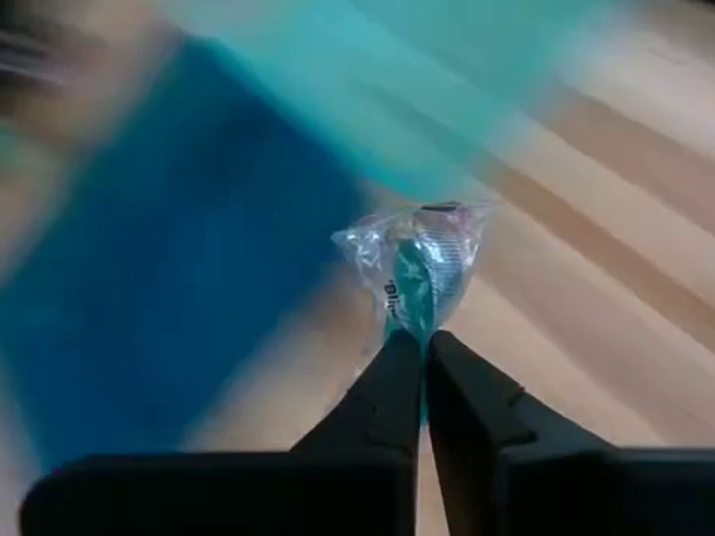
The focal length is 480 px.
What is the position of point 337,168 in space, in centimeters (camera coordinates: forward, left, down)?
(33.7, 1.3, -6.9)

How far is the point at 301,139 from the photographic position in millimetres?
359

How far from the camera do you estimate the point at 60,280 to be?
0.373 metres

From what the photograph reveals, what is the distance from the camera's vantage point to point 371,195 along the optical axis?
317 millimetres

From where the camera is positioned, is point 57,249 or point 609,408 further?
point 57,249

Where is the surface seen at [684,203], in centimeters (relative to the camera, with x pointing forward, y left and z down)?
(23.3, -16.4, -3.3)

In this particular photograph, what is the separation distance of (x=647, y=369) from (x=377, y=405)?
206 mm

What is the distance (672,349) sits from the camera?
0.722 ft

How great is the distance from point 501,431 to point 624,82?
0.269 metres

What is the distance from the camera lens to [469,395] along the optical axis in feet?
0.239

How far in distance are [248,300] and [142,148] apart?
130mm

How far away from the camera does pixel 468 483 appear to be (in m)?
0.070

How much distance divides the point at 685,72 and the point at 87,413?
0.420 m

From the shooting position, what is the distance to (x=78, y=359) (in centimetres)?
36.9

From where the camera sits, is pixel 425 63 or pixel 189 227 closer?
pixel 425 63

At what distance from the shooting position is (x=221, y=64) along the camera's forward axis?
0.339 metres

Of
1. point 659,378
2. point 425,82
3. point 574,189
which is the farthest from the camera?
point 425,82
